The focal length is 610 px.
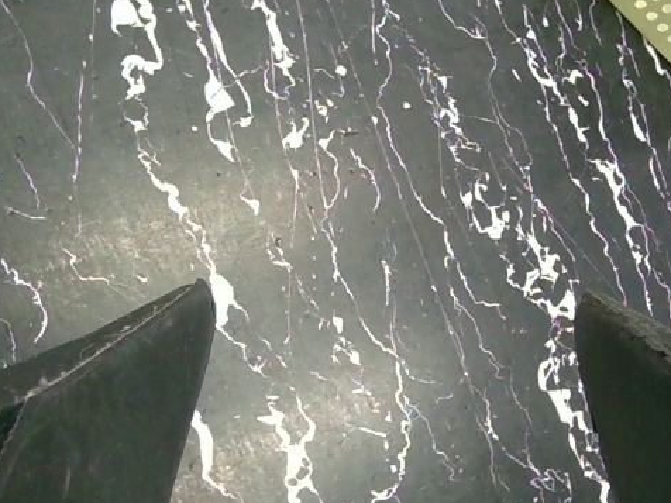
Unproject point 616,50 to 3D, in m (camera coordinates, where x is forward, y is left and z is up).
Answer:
(0.483, -0.236, 0.170)

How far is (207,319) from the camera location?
0.507 feet

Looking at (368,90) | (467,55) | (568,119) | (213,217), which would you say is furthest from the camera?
(568,119)

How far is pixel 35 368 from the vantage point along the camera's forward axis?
0.100 meters

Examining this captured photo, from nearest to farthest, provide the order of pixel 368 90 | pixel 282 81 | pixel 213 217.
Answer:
pixel 213 217
pixel 282 81
pixel 368 90

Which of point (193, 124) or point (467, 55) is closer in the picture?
point (193, 124)

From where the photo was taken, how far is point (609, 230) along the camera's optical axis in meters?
0.457

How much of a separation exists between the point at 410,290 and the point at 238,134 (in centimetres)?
13.8

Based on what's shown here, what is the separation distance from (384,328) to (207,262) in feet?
0.363

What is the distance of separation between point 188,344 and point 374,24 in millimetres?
302

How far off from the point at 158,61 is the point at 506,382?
289mm

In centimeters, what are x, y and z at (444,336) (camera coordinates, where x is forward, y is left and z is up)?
(38.4, -7.0, -5.3)

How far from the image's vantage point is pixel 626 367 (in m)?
0.109

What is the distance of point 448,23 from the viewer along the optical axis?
0.410 meters

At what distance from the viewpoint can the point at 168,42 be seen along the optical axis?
0.330 m

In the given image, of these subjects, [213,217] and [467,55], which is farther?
[467,55]

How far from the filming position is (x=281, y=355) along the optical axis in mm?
339

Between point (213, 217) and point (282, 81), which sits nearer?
point (213, 217)

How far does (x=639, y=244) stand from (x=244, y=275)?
12.75 inches

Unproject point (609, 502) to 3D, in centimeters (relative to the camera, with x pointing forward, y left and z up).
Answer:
(42.9, -19.8, -18.2)

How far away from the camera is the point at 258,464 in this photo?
328 millimetres

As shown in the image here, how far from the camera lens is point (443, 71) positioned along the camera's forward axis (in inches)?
15.90

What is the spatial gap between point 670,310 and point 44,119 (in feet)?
1.519
